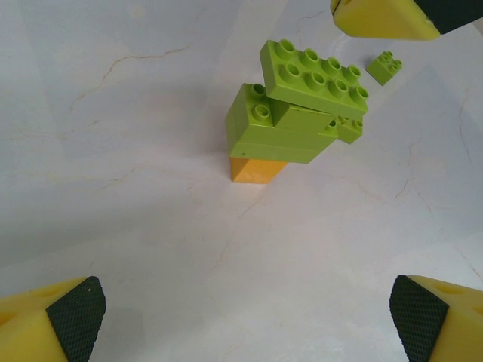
Question: gripper-frame offset to the long green brick at (313, 75)? Reply in plain English.
Answer: You'd move 3.5 cm to the right, 5.5 cm up and 9.4 cm forward.

Question: By how much, and which way, is the carrot at (283, 128) off to the side of the gripper? Reply in plain English.
Answer: Just about 2.2 cm to the right.

Question: In the direction the gripper is pointing, how far off is the carrot at (283, 128)? Reply in plain English.
Answer: Roughly 9.9 cm ahead of the tips.

Question: In image space from the wrist cam, does the gripper go up or down toward the carrot at (283, 128)? Reply in plain English.
Answer: In the picture, up.

